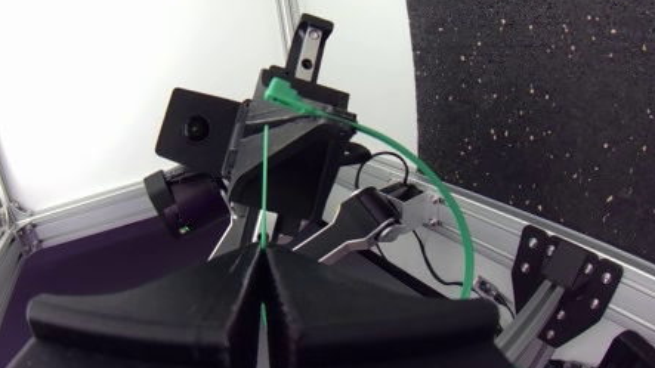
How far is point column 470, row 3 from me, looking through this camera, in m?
About 0.368 meters from the camera.
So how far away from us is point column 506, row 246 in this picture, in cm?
Point column 506, row 246 sits about 42.0 centimeters away.
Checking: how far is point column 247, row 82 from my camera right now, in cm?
The camera is 74.6 centimeters from point column 247, row 82.
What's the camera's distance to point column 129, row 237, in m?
Estimated at 2.197 meters.
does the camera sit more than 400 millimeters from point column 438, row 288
Yes.
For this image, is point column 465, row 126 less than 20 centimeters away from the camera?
No.
